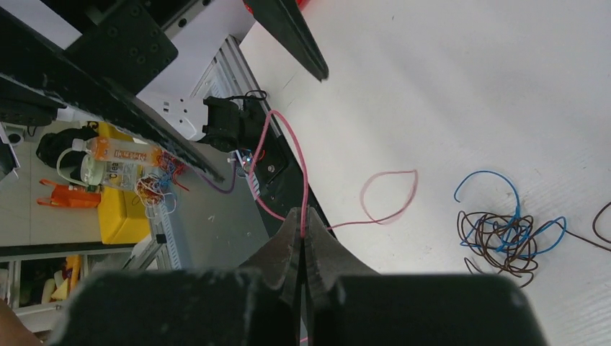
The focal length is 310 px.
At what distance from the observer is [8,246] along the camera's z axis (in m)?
2.15

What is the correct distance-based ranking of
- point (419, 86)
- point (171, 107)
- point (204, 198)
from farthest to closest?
point (204, 198) → point (171, 107) → point (419, 86)

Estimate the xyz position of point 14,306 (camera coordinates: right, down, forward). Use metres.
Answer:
(-1.978, 0.888, 2.100)

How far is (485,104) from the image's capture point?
379 millimetres

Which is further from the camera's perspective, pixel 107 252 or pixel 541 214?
pixel 107 252

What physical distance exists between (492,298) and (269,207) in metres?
0.59

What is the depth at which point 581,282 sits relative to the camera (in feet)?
1.00

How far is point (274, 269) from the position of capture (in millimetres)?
76

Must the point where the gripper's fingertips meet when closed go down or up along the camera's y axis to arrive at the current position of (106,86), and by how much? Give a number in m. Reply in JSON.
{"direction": "up", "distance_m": 0.057}

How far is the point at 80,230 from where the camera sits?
8.155ft

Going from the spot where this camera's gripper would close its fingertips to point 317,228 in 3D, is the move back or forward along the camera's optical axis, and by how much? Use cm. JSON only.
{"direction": "back", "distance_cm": 3.8}

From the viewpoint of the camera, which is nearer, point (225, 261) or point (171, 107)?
point (171, 107)

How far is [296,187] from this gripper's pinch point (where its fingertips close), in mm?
421

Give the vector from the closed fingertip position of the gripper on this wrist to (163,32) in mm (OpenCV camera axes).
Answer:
(-75, -95, 17)

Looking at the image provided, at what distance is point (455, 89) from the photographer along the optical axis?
1.329 ft

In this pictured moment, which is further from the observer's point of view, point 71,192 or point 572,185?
point 71,192

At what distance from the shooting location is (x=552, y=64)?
1.115ft

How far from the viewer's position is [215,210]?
73.7cm

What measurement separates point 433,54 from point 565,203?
0.24 metres

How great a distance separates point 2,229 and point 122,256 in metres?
0.80

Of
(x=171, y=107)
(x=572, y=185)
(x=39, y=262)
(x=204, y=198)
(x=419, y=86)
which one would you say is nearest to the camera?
(x=572, y=185)

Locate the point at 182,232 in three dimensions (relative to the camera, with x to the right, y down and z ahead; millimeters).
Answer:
(-329, 151, 827)

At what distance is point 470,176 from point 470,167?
1.2 centimetres

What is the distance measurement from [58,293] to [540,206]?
3.07 metres

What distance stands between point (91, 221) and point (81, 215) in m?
0.09

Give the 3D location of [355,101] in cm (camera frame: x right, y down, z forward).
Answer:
(8.1, -12.1, 50.6)

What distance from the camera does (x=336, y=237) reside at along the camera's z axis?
0.50 m
